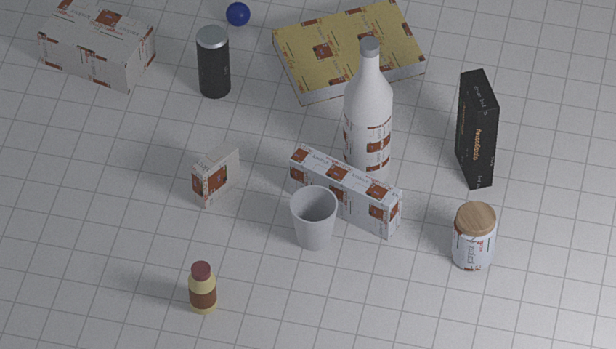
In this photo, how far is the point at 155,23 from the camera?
11.435ft

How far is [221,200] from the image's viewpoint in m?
3.244

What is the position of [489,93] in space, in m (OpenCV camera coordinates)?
(0.281, -0.125, 3.124)

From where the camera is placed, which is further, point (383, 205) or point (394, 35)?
point (394, 35)

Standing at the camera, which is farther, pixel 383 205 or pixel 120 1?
pixel 120 1

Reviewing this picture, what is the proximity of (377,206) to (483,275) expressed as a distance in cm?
19.7

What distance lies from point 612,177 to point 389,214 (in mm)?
391

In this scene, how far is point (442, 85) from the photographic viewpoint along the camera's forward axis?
133.61 inches

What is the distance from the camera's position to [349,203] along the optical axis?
317.4 cm

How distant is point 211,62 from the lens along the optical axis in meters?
3.301

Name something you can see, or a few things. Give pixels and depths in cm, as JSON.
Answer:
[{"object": "box", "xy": [476, 129], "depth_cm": 313.2}, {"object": "bottle", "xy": [202, 289], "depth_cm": 305.4}]

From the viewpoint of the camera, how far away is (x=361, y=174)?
10.372ft

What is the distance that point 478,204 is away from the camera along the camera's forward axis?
3105 mm

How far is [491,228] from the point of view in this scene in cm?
308.3

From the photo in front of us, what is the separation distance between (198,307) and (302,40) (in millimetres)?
558

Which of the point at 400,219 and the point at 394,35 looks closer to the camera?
the point at 400,219

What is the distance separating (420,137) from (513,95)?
7.15 inches

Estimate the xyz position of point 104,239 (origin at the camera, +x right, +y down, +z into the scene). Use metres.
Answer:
(-0.320, 0.103, 3.197)
